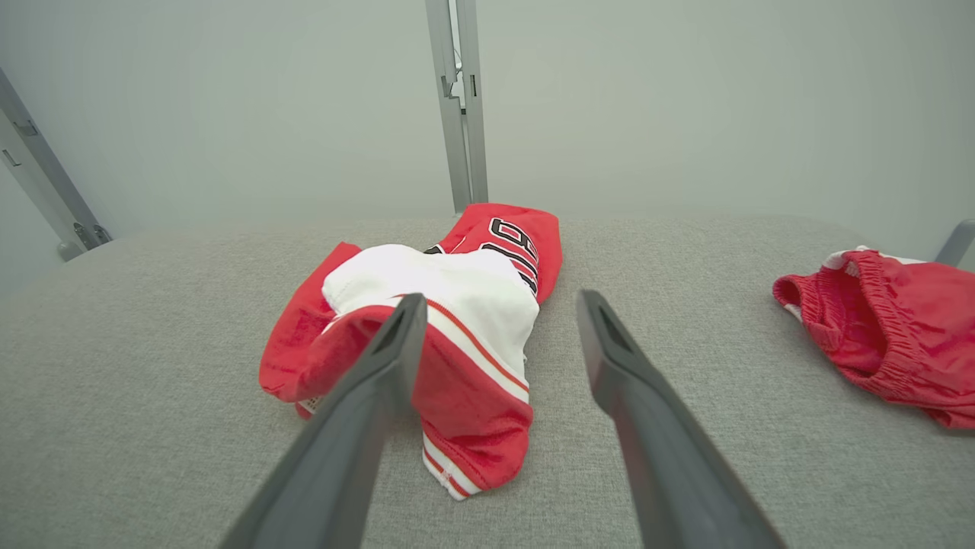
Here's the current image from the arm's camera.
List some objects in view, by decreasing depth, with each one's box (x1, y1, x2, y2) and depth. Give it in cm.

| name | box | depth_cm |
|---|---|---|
| red and white jersey | [426, 204, 562, 303] | 31.9 |
| red cloth garment | [259, 204, 562, 499] | 21.9 |

